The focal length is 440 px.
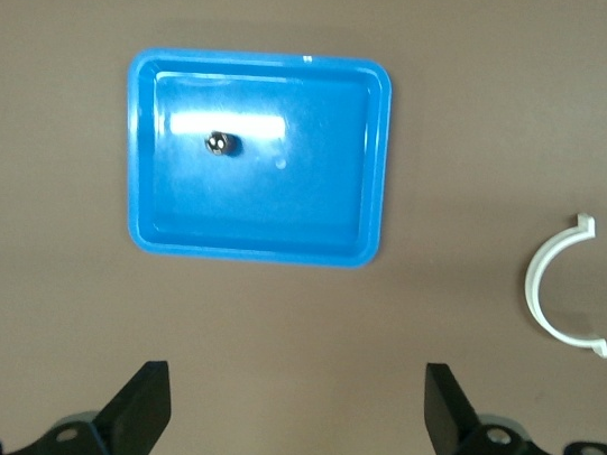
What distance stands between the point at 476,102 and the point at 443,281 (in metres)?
0.243

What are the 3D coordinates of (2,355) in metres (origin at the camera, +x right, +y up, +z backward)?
(-0.441, -0.189, -0.658)

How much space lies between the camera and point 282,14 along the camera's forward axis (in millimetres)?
554

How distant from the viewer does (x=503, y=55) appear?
540mm

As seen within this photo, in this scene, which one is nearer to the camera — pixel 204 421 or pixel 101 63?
pixel 101 63

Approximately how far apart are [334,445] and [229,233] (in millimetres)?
351

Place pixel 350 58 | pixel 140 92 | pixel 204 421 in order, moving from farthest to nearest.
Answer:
pixel 204 421 > pixel 140 92 > pixel 350 58

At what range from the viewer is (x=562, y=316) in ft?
1.930

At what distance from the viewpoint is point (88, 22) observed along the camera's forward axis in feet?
1.881

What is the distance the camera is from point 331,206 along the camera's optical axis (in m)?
0.588

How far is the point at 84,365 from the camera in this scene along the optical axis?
2.138 feet

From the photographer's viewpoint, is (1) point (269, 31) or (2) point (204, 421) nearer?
(1) point (269, 31)

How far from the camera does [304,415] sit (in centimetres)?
63.9

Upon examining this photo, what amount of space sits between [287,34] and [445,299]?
414mm

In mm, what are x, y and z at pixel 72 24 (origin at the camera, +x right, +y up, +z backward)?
(-301, 266, -575)

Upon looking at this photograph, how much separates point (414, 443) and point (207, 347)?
0.336 meters

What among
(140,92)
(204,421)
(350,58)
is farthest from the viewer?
(204,421)

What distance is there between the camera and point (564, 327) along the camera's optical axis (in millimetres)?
590

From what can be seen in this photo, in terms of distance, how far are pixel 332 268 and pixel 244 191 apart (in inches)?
6.33

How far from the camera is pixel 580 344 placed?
0.570m

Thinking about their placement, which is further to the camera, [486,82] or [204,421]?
[204,421]

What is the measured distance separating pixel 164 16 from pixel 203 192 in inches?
9.14

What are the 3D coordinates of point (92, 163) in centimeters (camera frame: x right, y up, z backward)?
(-28.7, 8.8, -60.3)
